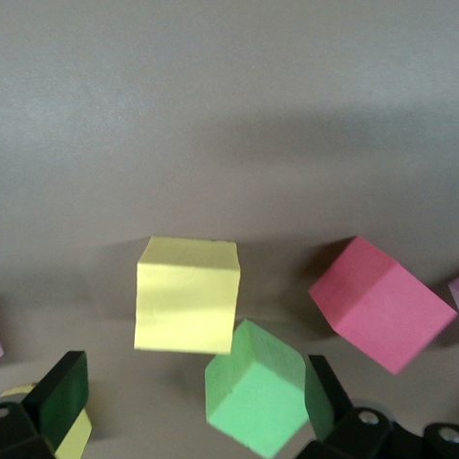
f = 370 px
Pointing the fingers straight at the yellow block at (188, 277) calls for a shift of 0.4in to the left and 1.1in up.
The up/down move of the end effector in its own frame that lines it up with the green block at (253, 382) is 1.9in down.
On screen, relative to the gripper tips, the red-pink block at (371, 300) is higher.
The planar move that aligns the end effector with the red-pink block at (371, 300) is 4.3in to the right and 0.5in up.
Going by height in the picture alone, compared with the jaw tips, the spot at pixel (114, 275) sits higher.
